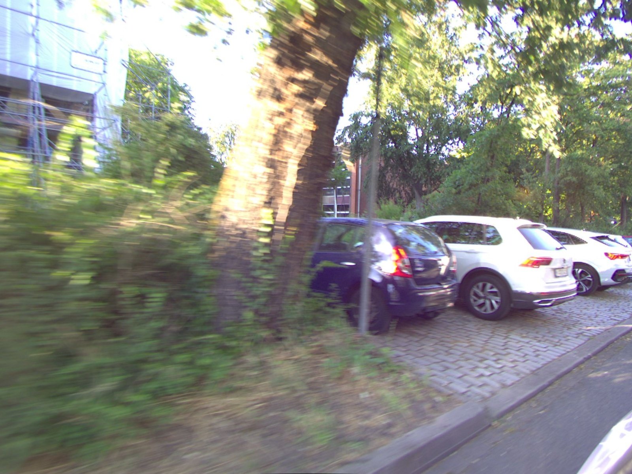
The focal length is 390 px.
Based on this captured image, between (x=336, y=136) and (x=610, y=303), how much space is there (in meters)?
7.97

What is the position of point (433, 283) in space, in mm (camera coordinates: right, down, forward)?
(1547, 581, 5181)

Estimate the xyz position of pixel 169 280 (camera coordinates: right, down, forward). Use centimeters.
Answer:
(-126, 36, 336)

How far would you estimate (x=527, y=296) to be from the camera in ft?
19.6

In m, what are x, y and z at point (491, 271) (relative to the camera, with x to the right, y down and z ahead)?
(2.87, 0.54, 6.45)

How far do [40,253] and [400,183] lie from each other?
3355cm

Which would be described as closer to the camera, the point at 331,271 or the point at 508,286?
the point at 331,271

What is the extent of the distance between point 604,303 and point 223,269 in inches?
331

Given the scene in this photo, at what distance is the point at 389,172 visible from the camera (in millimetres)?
31924

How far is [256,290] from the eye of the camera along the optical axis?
22.9 feet

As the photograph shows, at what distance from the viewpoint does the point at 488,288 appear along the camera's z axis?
6.40 metres

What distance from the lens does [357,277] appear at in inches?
205

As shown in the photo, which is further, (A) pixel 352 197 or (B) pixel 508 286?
(A) pixel 352 197

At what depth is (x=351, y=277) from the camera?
211 inches

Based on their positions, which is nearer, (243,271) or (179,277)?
(243,271)

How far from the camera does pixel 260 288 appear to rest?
22.5 ft

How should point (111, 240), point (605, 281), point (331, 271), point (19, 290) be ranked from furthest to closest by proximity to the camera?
point (605, 281) → point (331, 271) → point (111, 240) → point (19, 290)

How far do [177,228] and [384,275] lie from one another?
2572mm

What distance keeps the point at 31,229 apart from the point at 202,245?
1.26 m

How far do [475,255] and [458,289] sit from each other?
47.5 inches

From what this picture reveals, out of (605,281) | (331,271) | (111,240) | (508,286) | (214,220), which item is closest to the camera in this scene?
(111,240)

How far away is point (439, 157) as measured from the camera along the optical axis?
25150 mm

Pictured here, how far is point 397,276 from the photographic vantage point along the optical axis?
491cm
